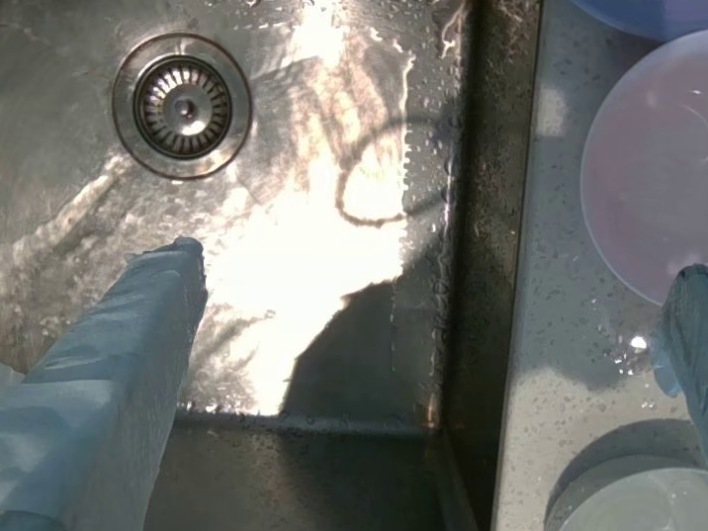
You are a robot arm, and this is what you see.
1. Estimate the offset from the camera to the drain strainer in centimetres, expressed along x right, y down, z forward.
(-16.1, -18.2, 53.9)
